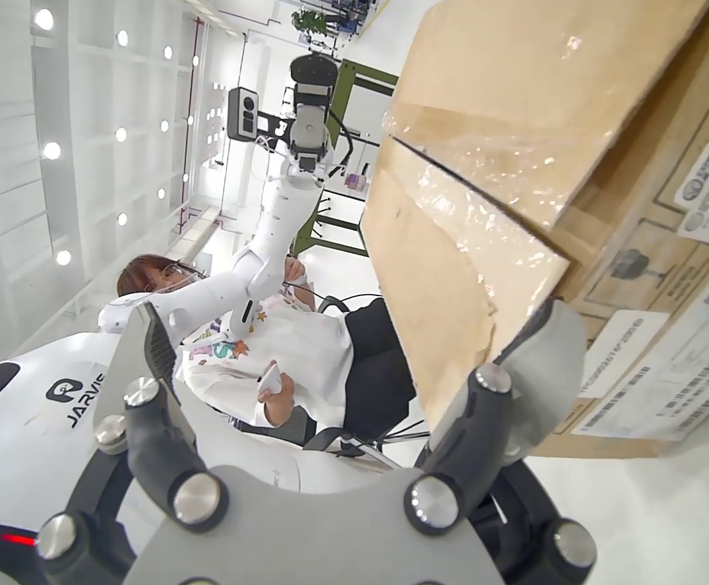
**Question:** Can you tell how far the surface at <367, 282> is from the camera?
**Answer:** 2.739 m

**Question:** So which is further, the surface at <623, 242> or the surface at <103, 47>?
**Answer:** the surface at <103, 47>

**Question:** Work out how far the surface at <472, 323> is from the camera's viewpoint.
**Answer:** 0.155 m

